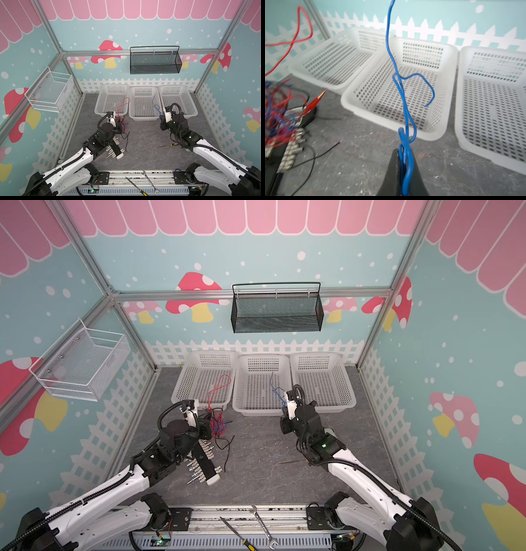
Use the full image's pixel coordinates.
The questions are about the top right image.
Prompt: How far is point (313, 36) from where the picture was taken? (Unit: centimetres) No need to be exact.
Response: 68 centimetres

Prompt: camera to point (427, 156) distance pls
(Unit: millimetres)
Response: 285 millimetres

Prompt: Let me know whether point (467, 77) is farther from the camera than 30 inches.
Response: nope

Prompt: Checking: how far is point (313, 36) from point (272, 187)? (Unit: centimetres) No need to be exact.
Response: 70 centimetres

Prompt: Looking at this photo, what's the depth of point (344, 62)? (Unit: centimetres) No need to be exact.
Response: 55 centimetres

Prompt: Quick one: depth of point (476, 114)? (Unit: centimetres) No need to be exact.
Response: 32 centimetres

